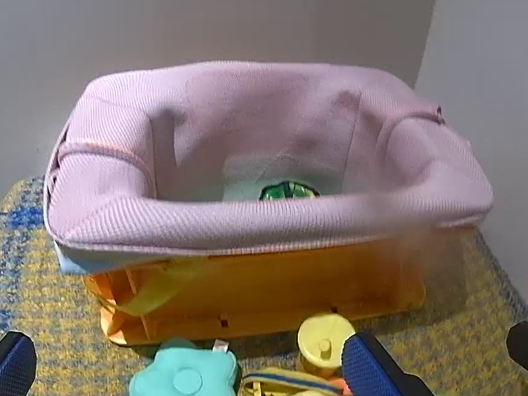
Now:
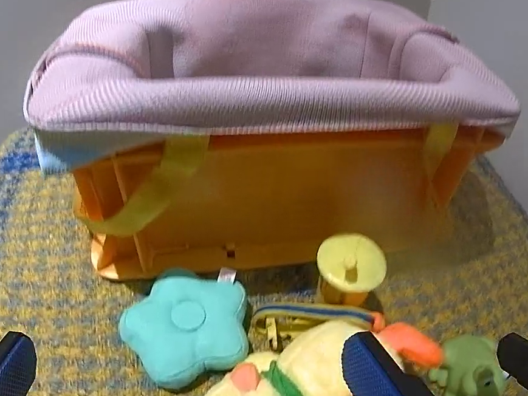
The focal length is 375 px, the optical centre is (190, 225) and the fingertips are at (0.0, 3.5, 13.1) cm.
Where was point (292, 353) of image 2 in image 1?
out of view
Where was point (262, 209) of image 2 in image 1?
[253, 291]
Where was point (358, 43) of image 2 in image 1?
[349, 119]
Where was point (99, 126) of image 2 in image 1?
[115, 247]
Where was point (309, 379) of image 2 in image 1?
out of view
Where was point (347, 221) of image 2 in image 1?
[329, 294]
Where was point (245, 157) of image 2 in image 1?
[239, 261]
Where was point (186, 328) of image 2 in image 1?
[186, 392]
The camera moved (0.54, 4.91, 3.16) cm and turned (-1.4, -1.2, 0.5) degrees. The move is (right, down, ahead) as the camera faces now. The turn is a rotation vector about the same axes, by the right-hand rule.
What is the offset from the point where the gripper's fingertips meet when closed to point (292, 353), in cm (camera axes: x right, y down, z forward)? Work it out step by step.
Match in image 1: out of view, so can't triangulate
Estimated depth ≈ 16.7 cm
Right of the camera ≈ 4.9 cm
Down from the camera ≈ 6.1 cm
Offset = (right, down, depth) - fingertips = (4.9, 6.1, 16.7) - (0.0, 3.5, 13.1) = (4.9, 2.6, 3.6) cm
If I closed now, would that point be between the fingertips? no
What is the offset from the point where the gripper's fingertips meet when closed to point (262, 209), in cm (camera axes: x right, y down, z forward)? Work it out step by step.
Match in image 1: (253, 291)
Lens distortion: small
Corrected for the turn = (253, 291) rotated by (1.4, 1.2, -0.5) degrees = (261, 281)
Parallax in y = 281 - 209 = 72 px
Pixels from centre = 281 - 225 = 56 px
Depth = (focal length × move down - pixels from centre × move ahead) / parallax = (375 × 4.91 - 56 × 3.16) / 72 = (1841.25 - 176.96) / 72 = 1664.29 / 72 = 23.1 cm
Right of the camera = (x - centre x) × depth / focal length = (262 - 190) × 23.1 / 375 = 4.4 cm
Down from the camera = (y - centre y) × depth / focal length = (209 - 225) × 23.1 / 375 = -1.0 cm
Offset = (right, down, depth) - fingertips = (4.4, -1.0, 23.1) - (0.0, 3.5, 13.1) = (4.4, -4.5, 10.0) cm
If I closed now, would that point be between the fingertips? no
